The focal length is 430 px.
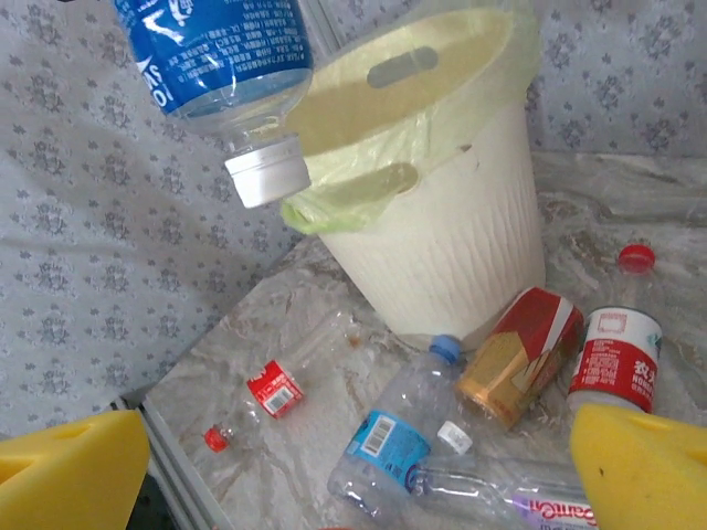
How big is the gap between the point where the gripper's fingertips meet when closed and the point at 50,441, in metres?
0.058

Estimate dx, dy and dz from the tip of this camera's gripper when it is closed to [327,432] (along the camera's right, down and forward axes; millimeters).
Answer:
(-34, 163, 417)

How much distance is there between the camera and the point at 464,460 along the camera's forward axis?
1.261 feet

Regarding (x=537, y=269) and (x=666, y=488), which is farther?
(x=537, y=269)

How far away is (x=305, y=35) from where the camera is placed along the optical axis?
0.531 feet

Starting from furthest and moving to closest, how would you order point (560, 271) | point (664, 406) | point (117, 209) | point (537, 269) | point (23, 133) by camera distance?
point (117, 209) > point (23, 133) > point (560, 271) > point (537, 269) > point (664, 406)

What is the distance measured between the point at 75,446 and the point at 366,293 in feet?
1.379

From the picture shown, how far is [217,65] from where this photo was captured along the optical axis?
144mm

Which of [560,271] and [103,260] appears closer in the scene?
[560,271]

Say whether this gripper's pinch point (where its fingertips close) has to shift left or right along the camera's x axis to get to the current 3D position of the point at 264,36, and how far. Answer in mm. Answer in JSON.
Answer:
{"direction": "left", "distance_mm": 32}

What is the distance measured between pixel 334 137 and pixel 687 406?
0.453m

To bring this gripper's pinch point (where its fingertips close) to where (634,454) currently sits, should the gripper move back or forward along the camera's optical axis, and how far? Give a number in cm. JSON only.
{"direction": "back", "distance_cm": 2.0}

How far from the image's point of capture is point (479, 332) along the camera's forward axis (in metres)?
0.478

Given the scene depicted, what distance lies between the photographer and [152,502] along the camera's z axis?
531mm

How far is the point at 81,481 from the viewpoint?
7.3cm

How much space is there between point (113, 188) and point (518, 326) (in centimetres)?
61.8

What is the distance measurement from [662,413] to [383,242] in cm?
28.6

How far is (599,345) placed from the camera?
378 mm

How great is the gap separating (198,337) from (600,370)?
0.687 m

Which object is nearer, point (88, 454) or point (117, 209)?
point (88, 454)

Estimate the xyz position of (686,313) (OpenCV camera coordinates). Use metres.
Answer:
(0.331, 0.047, 0.426)

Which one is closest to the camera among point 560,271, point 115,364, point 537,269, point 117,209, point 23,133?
point 537,269

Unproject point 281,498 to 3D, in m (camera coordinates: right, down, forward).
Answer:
(-0.082, 0.259, 0.476)

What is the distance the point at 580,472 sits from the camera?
3.60 inches

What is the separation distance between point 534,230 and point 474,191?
12.9 centimetres

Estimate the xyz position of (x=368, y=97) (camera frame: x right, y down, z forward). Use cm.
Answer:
(1.7, -21.0, 53.7)

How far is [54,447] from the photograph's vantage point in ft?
0.239
